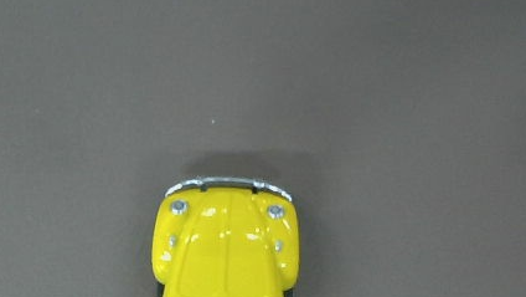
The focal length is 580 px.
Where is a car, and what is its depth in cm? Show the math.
Pixel: (225, 236)
Edges: (153, 270), (298, 270)
Span in the image = 298 - 153 = 145 px
Real span ≈ 4.7 cm
Depth = focal length · real span / span in the image = 580 · 4.7 / 145 = 18.8 cm
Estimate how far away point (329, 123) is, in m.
0.21
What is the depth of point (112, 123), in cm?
20.5
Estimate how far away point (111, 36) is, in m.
0.20
